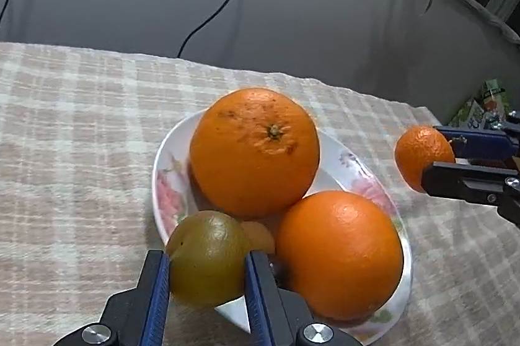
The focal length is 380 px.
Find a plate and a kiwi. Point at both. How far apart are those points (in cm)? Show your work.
Plate: at (166, 180), depth: about 20.5 cm
Kiwi: at (206, 267), depth: about 11.8 cm
Offset across the image: about 3.2 cm
Depth offset = 20.5 - 11.8 = 8.7 cm
Distance = sqrt(offset across the image^2 + depth offset^2) = sqrt(3.2^2 + 8.7^2) = 9.3 cm
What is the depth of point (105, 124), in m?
0.262
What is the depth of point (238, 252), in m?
0.123
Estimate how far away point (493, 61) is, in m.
0.696
